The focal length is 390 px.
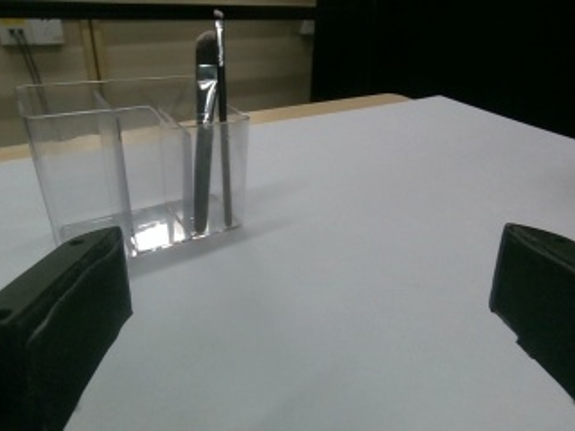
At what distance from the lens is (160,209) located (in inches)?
9.62

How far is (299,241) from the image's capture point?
0.948ft

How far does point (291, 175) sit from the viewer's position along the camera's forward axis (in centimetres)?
38.0

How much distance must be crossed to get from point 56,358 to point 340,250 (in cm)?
23.5

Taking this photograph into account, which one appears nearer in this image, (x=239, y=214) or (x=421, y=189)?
(x=239, y=214)

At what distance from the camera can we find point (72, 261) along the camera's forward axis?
0.234ft

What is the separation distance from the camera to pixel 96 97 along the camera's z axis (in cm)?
23.6

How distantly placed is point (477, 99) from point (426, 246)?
3.400 ft

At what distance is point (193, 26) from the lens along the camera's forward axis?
144.9cm

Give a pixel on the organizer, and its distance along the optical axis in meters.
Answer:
[128,169], 0.219 meters

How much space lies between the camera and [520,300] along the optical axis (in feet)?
0.28

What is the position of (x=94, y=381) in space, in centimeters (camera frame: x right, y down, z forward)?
(-9.0, 7.8, 17.6)

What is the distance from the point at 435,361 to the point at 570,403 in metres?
0.06

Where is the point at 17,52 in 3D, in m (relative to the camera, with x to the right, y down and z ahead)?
(-0.819, -0.493, 1.131)

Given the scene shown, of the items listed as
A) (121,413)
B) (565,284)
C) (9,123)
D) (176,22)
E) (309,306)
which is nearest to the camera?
(565,284)

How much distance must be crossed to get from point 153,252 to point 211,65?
13.6 cm

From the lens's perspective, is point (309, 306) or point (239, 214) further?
point (239, 214)

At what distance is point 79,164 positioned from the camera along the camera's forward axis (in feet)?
0.67
